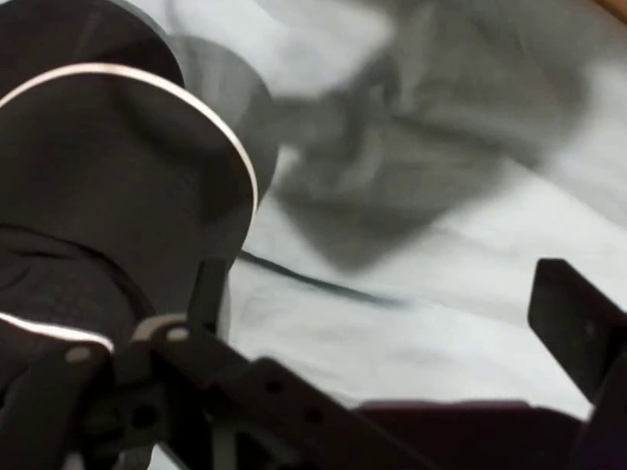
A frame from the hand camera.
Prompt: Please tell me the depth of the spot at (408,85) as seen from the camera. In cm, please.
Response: around 33.7cm

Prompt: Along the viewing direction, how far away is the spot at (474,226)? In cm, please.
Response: around 35.9cm

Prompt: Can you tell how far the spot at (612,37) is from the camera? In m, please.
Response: around 0.339m

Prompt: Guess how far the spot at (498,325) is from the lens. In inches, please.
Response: around 14.7in

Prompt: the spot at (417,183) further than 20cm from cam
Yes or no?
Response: yes

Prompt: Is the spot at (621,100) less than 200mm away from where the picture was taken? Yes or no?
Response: no

